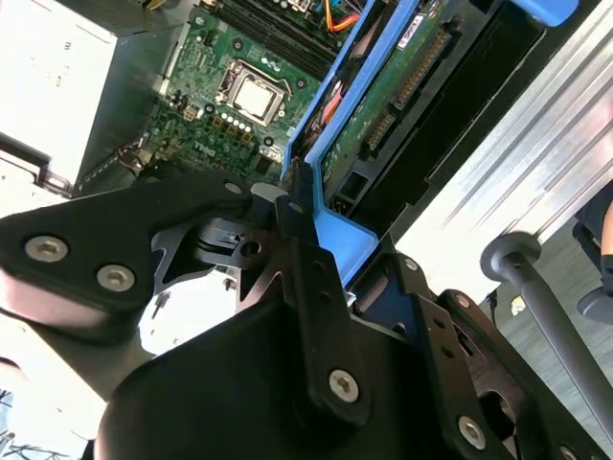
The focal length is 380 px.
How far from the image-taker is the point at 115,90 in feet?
0.99

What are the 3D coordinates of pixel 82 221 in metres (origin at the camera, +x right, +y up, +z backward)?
(-0.044, 0.001, -0.074)

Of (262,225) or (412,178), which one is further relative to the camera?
(412,178)

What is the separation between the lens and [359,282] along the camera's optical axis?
13.4 cm

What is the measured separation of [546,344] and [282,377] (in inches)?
83.77

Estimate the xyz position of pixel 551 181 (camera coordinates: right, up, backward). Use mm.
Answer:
(310, 58, -474)

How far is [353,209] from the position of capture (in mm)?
140

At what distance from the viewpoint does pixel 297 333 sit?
0.07 meters

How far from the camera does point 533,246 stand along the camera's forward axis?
1.688ft

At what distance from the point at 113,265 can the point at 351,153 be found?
92 millimetres

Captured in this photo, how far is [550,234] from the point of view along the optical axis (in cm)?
51.3

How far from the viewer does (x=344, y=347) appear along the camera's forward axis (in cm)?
7.2

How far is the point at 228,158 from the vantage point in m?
0.45

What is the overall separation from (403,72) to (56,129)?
28.4 centimetres

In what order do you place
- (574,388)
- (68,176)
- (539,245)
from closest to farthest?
1. (68,176)
2. (539,245)
3. (574,388)

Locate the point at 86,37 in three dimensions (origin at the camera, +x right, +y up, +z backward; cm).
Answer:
(-15.1, 13.1, -25.9)

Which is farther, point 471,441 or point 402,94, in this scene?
point 402,94

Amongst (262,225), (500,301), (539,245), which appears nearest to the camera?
(262,225)

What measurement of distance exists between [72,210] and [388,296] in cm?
8.7

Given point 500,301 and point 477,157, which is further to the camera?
point 500,301

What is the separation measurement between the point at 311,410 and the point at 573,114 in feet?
1.67

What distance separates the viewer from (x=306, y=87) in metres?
0.41

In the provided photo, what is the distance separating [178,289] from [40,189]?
0.981 ft
